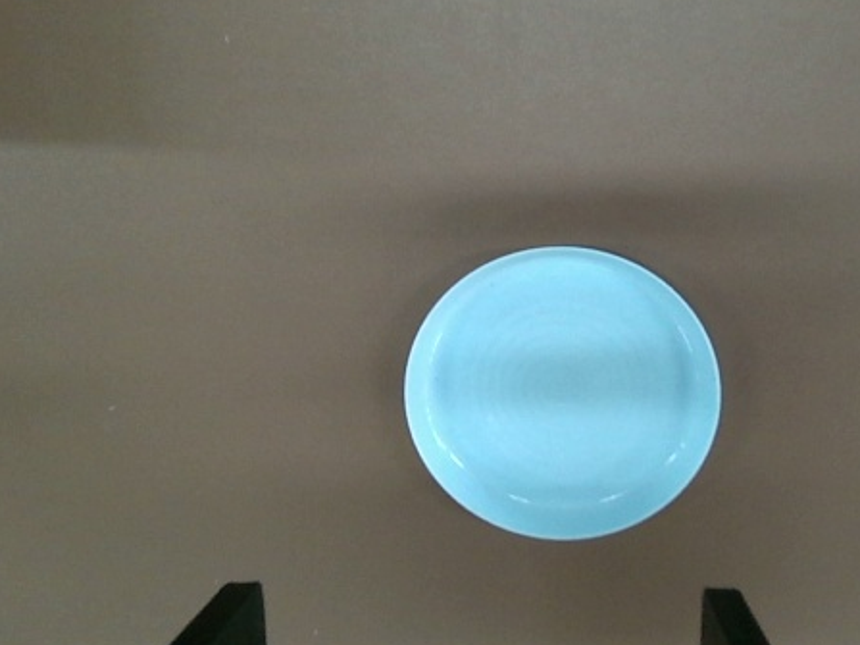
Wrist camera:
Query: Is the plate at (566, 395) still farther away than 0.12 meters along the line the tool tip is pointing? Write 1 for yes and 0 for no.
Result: 1
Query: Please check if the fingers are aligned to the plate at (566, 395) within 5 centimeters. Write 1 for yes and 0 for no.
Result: 1
